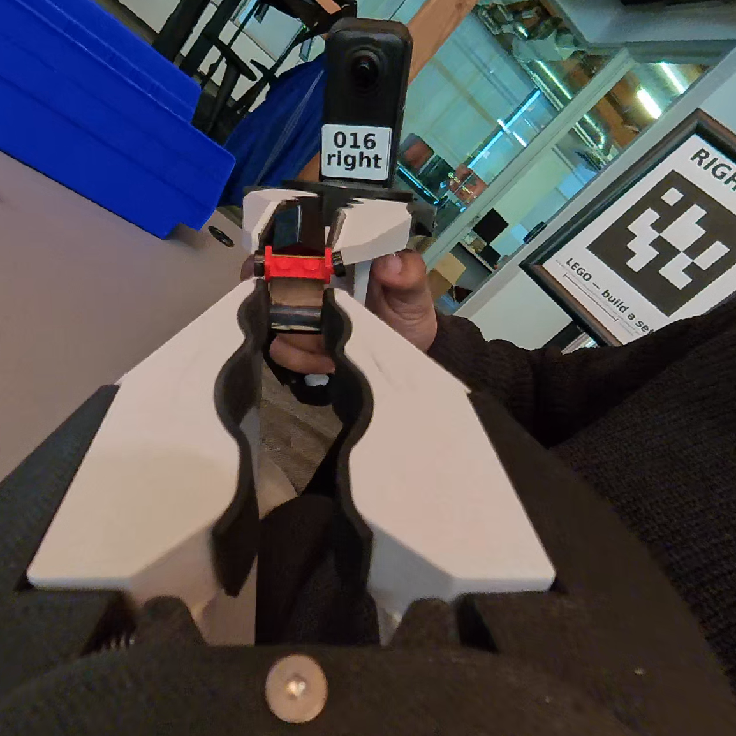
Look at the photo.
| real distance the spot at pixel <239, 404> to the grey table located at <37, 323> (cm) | 22.5 |
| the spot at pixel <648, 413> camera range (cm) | 31.0 |
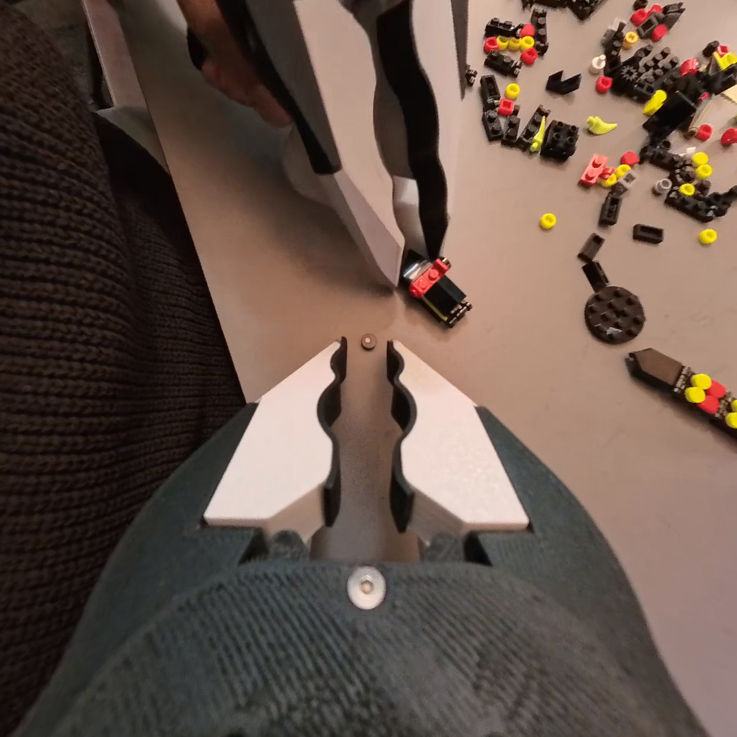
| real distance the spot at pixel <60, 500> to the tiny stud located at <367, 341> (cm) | 13.0 |
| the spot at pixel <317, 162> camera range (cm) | 11.2 |
